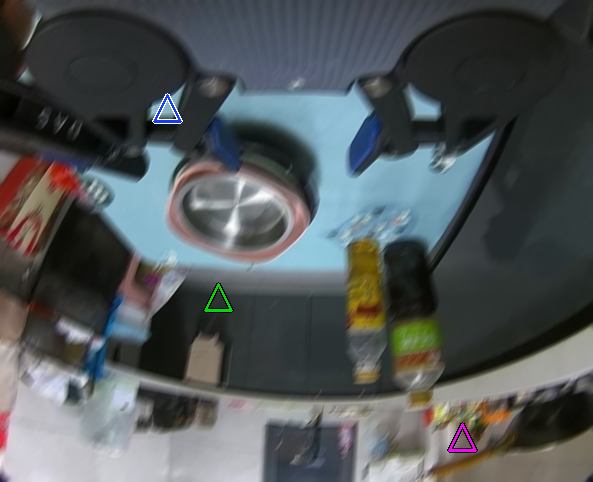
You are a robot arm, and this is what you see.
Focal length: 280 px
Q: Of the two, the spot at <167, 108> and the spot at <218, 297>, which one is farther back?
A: The spot at <218, 297>
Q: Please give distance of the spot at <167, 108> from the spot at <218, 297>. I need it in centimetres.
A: About 147.2 cm
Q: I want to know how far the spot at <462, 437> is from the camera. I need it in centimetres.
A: About 97.3 cm
